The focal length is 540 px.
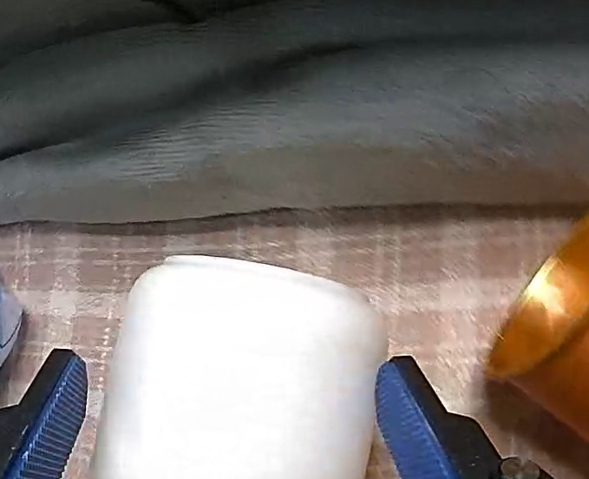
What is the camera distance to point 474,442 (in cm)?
8.8

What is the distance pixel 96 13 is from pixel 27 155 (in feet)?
0.19

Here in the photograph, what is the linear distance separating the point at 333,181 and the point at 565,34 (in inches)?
2.97

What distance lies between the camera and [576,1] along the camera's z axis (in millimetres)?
121

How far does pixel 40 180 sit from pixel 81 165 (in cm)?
1.9

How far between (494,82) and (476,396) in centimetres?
9.0

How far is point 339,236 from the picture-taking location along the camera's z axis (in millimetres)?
171

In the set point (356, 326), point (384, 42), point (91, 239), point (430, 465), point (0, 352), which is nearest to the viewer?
point (430, 465)

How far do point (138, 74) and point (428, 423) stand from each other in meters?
0.12

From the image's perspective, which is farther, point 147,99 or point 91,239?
point 91,239

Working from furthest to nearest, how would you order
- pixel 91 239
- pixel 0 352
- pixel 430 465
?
pixel 91 239, pixel 0 352, pixel 430 465

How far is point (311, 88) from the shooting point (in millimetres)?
134

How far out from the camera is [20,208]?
0.17 meters

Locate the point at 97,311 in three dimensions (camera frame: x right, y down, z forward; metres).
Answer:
(-0.070, 0.026, 0.182)

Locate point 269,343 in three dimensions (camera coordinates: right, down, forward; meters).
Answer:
(-0.005, 0.020, 0.100)

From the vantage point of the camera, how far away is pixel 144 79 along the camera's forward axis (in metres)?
0.14

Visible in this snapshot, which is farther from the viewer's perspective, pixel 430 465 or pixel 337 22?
pixel 337 22

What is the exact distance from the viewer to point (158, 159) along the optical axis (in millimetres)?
149

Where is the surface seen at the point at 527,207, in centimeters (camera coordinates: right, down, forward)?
(7.5, -1.0, 16.0)

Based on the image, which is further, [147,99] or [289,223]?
[289,223]

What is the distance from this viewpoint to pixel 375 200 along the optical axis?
149mm

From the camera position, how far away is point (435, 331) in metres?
0.16

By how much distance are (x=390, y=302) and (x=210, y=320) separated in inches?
3.05
